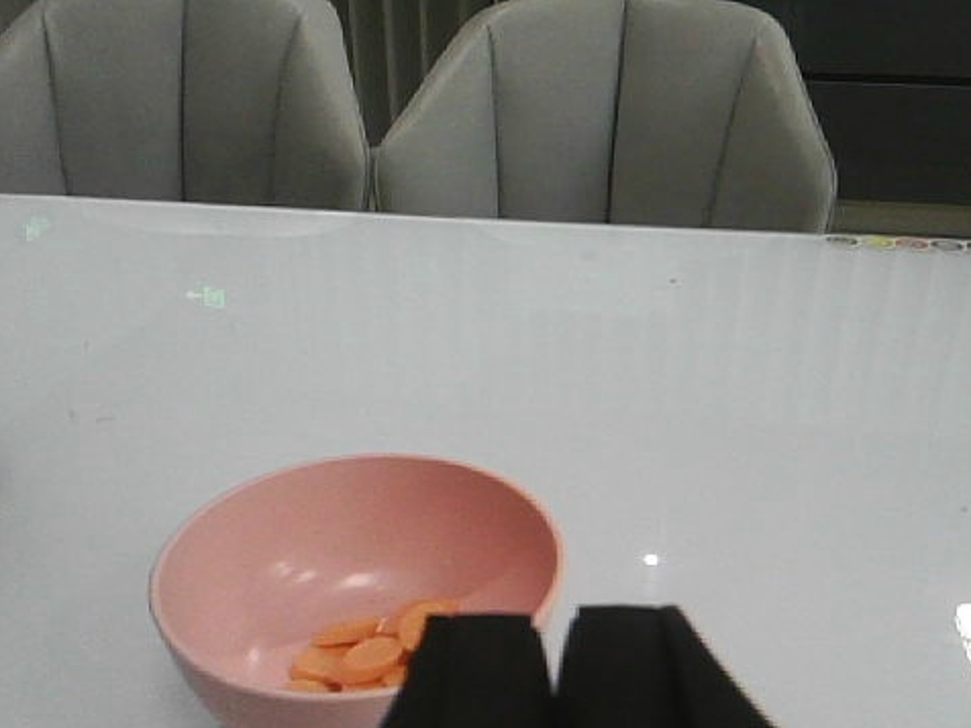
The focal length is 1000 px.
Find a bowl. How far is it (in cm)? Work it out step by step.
Location: (321, 543)
Endpoints: (196, 693), (497, 476)
Span in pixels = √((497 - 196)² + (693 - 476)²) = 371 px
True span ≈ 13.2 cm
Depth = focal length × true span / span in pixels = 1000 × 13.2 / 371 = 35.6 cm
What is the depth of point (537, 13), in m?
1.054
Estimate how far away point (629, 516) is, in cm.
45.1
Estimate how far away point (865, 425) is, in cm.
53.0
